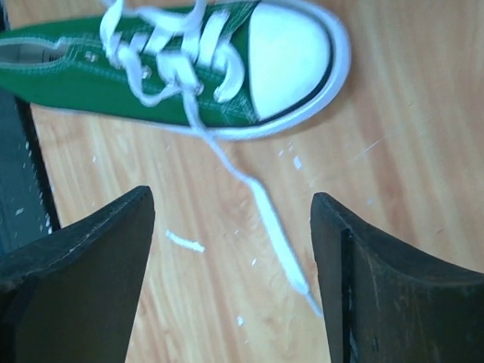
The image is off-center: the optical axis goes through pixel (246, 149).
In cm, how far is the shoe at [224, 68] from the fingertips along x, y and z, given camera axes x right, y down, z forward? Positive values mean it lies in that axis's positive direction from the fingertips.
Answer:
[-0.7, -6.7, 9.3]
